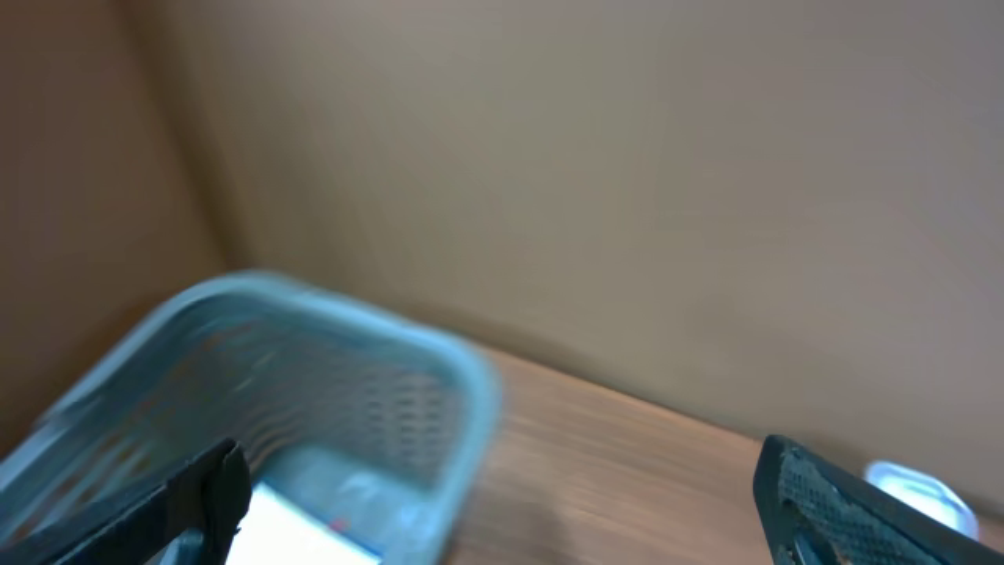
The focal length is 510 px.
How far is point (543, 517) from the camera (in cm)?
60.2
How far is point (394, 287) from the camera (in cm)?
78.0
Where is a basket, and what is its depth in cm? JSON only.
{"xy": [267, 363], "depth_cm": 50.2}
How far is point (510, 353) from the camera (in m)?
0.776
